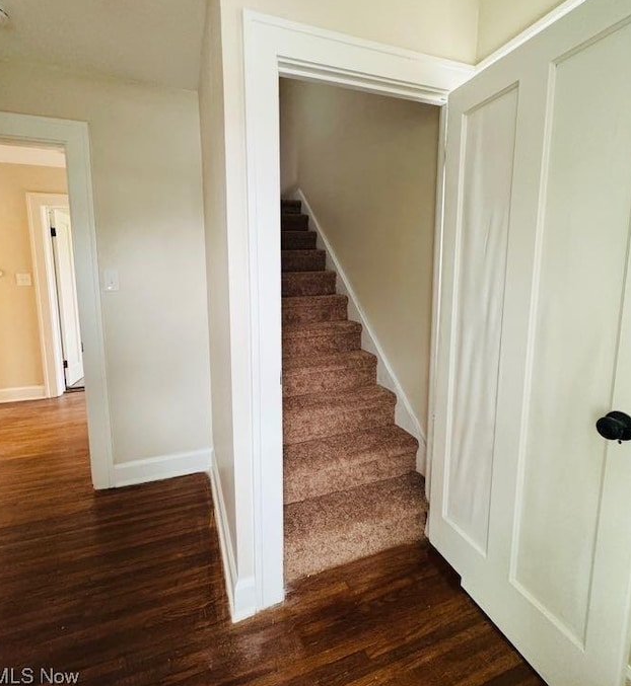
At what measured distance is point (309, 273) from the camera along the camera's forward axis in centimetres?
294

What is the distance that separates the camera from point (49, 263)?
3878 mm

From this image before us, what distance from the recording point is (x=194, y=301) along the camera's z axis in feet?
7.72

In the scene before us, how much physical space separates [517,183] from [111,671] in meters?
2.11

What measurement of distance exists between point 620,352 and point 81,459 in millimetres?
3114

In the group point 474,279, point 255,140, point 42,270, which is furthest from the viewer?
point 42,270

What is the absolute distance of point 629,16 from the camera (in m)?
0.90

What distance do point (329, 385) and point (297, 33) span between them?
175cm

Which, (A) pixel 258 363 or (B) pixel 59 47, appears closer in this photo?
(A) pixel 258 363

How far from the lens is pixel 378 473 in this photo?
6.59ft

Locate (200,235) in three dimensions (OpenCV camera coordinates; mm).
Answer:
(-729, -680, 2308)

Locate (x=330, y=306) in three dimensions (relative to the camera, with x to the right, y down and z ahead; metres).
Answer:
(0.11, -0.28, 2.78)

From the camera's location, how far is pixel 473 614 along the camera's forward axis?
1470 millimetres

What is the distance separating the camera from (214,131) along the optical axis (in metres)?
1.48

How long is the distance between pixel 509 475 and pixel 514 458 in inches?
2.9

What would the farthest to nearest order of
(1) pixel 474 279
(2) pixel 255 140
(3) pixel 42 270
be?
(3) pixel 42 270, (1) pixel 474 279, (2) pixel 255 140

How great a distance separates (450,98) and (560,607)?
1.85 metres

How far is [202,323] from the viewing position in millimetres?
2400

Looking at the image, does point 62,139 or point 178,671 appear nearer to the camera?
point 178,671

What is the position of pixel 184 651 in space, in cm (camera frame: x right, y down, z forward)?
(-47, 109, 129)

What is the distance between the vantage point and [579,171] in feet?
3.38

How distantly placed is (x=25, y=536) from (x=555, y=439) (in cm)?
242

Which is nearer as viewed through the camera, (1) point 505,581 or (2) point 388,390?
(1) point 505,581
